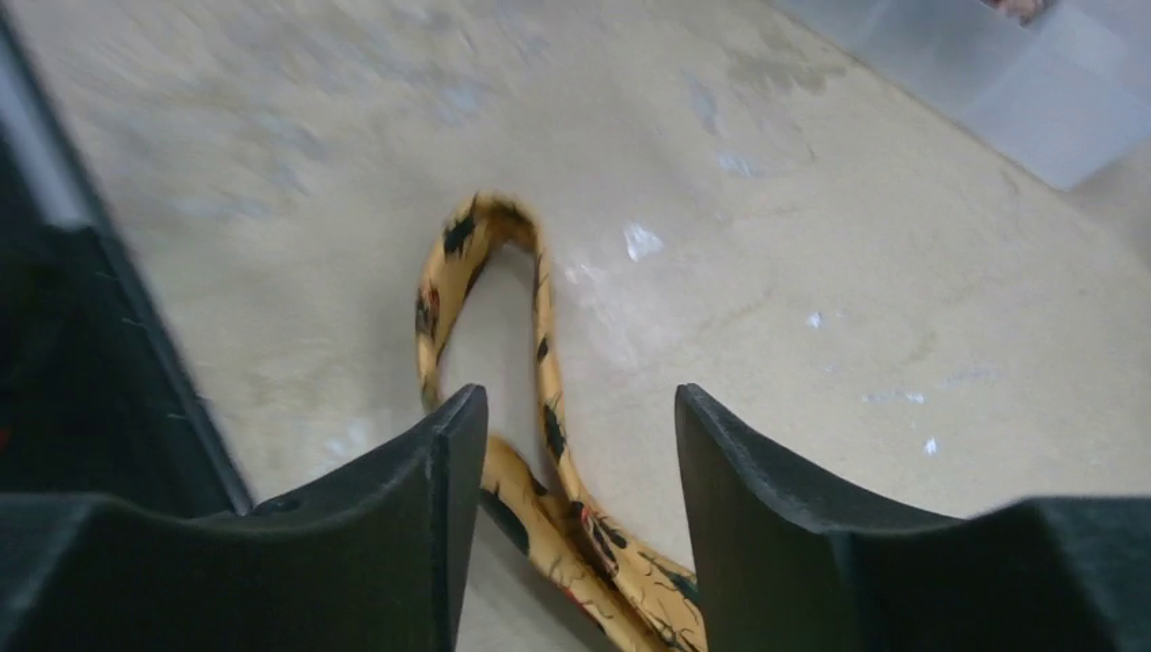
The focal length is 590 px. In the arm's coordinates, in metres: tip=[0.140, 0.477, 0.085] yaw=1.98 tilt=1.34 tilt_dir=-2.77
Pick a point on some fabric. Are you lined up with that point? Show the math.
Fabric: at (633, 590)
Where the gripper would land if lowered straight down: (555, 456)
Error right in the image ≈ 0.025 m
Error up in the image ≈ -0.043 m
Image right, in the arm's axes = (cos(yaw), sin(yaw)) = (cos(1.98), sin(1.98)) = (-0.398, 0.917)
Image up, in the arm's axes = (-sin(yaw), cos(yaw)) = (-0.917, -0.398)
Move = error right × image right + error up × image up = 0.025 × (-0.398, 0.917) + (-0.043) × (-0.917, -0.398) = (0.029, 0.040) m
New position = tip + move = (0.140, 0.477) + (0.029, 0.040) = (0.169, 0.517) m
Distance to move = √(0.029² + 0.040²) = 0.049 m
Lined up (within 0.02 m)? 0.049 ≥ 0.02, so no
